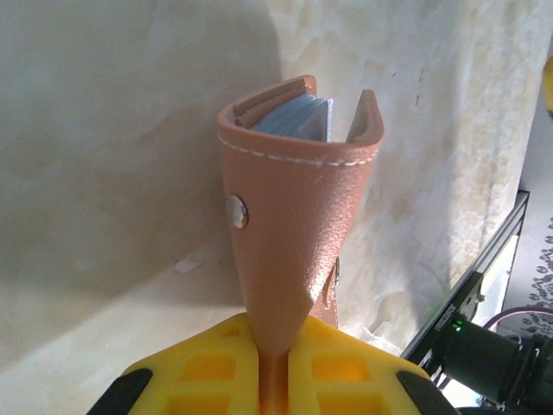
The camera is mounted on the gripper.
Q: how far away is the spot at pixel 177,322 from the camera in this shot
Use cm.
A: That's 11.8 cm.
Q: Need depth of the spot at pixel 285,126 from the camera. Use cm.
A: Somewhere near 9.9 cm.
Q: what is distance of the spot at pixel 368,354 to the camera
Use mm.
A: Maybe 69 mm.
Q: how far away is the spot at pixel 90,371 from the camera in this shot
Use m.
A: Maybe 0.100 m.
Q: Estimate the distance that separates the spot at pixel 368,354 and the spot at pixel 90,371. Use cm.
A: About 8.2 cm, straight-line.
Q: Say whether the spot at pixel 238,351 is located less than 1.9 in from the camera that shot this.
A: no
